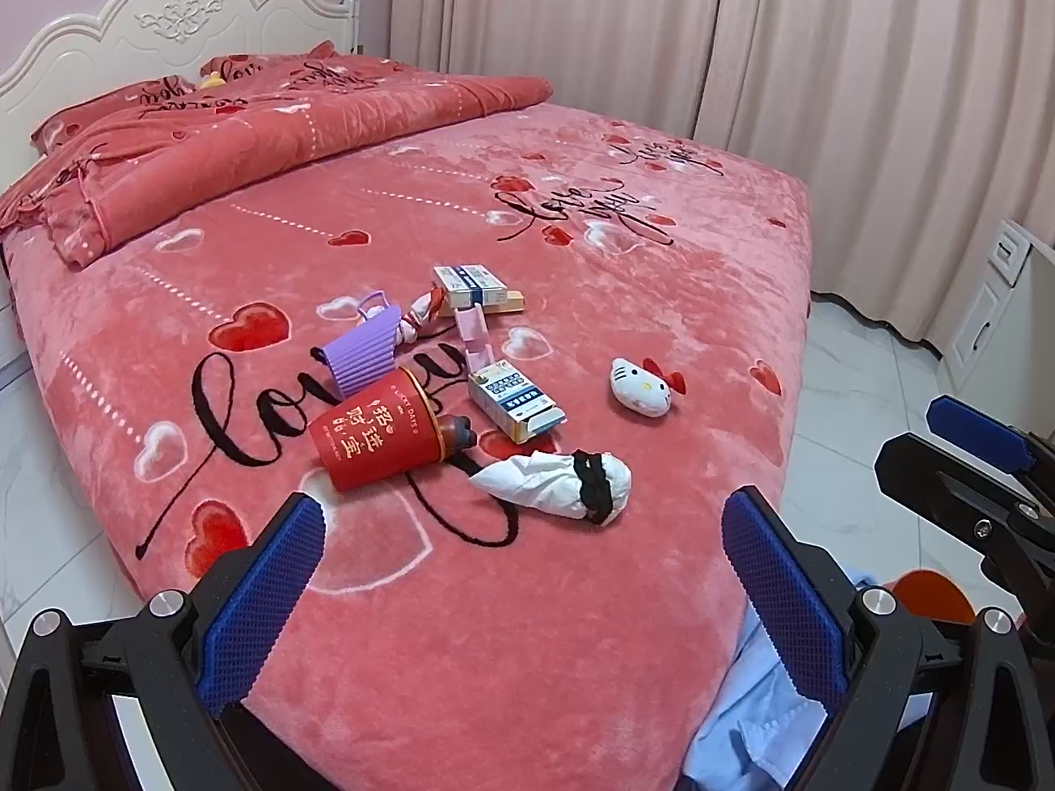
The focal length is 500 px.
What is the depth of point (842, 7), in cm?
114.8
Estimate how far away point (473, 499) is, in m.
0.333
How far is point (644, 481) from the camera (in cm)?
35.9
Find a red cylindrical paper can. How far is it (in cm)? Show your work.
Pixel: (382, 432)
Edges: (359, 392), (394, 474)
Size in the image = √((394 − 359)² + (474 − 392)²) = 89 px
Physical size ≈ 6.0 cm
Distance = focal length × physical size ÷ size in the image = 500 × 6.0 ÷ 89 = 33.7 cm
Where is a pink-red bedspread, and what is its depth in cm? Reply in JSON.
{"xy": [508, 684], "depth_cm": 23.1}
